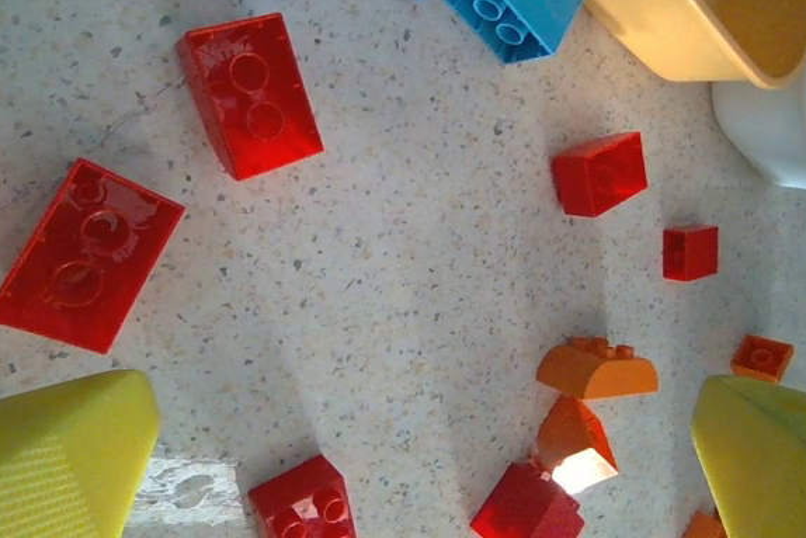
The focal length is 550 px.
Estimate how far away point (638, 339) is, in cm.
33.8
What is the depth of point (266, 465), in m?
0.208
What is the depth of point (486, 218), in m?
0.262
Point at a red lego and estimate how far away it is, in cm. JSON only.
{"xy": [70, 288], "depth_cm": 15.1}
